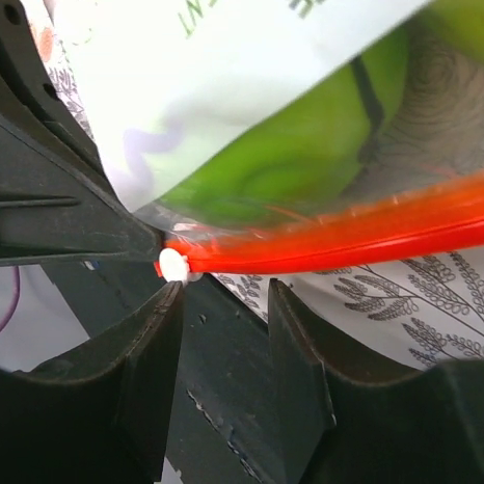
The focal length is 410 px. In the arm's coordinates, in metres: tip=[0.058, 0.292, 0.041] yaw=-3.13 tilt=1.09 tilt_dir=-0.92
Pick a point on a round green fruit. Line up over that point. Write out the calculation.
Round green fruit: at (294, 162)
Where the gripper would land: (275, 282)
Error right in the image ≈ 0.052 m
Error up in the image ≈ 0.040 m
Image right, in the arm's axes = (cos(yaw), sin(yaw)) = (cos(-3.13), sin(-3.13)) = (-1.000, -0.012)
Image up, in the arm's axes = (-sin(yaw), cos(yaw)) = (0.012, -1.000)
Move = error right · image right + error up · image up = 0.052 · (-1.000, -0.012) + 0.040 · (0.012, -1.000) = (-0.052, -0.041) m
Goal = tip + move = (0.058, 0.292) + (-0.052, -0.041) = (0.006, 0.251) m
Distance to move = √((-0.052)² + (-0.041)²) = 0.066 m
Lined up already (within 0.02 m)? 0.066 ≥ 0.02, so no
